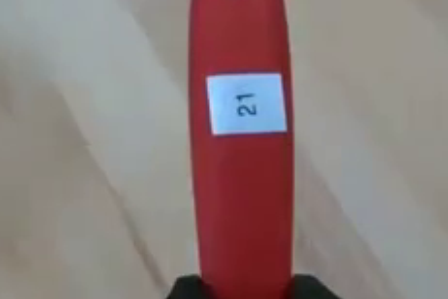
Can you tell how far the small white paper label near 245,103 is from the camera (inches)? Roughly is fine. Somewhere near 4 in.
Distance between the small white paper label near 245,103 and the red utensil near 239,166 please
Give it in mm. That's roughly 10 mm.
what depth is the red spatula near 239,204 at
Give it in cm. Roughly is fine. Depth: 10 cm.
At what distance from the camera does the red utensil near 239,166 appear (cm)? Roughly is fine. It's 10 cm away.
